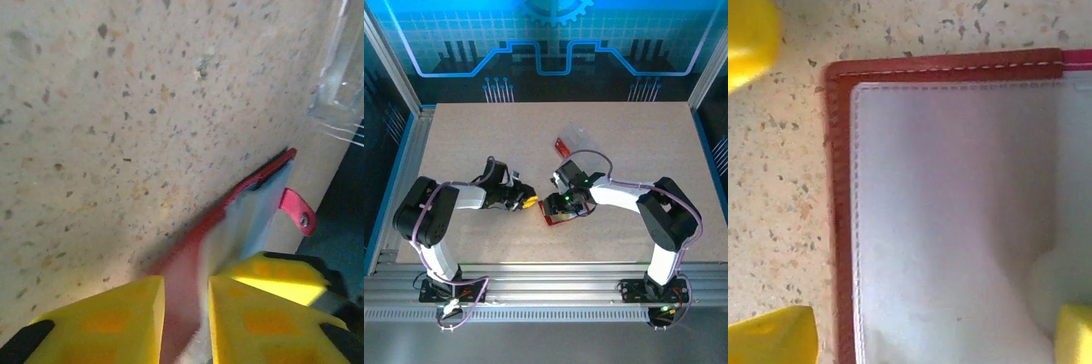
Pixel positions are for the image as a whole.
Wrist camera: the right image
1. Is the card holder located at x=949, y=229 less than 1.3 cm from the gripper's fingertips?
no
